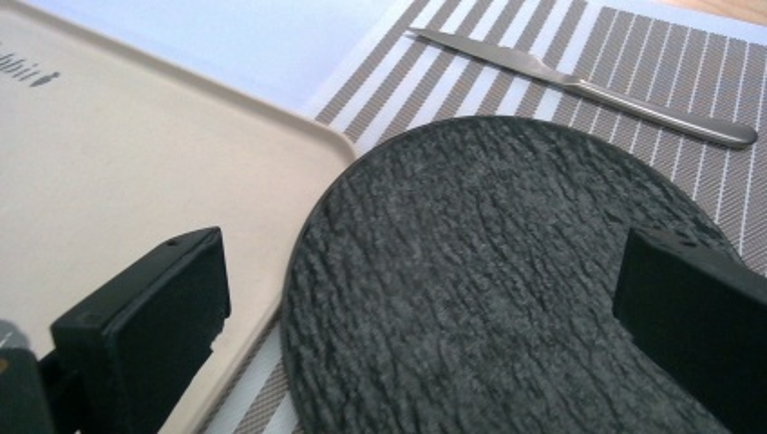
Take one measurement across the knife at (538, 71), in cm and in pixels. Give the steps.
True span ≈ 23.1 cm
Endpoints: (409, 29), (753, 142)
Span in pixels = √((753 − 409)² + (142 − 29)²) = 362 px
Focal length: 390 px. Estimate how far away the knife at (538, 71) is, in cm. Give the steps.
Distance from the camera = focal length × true span / span in pixels = 390 × 23.1 / 362 = 24.9 cm
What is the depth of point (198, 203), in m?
0.23
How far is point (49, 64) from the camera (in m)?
0.29
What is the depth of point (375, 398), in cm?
16.1
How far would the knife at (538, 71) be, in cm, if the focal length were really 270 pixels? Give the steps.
Distance from the camera = focal length × true span / span in pixels = 270 × 23.1 / 362 = 17.2 cm
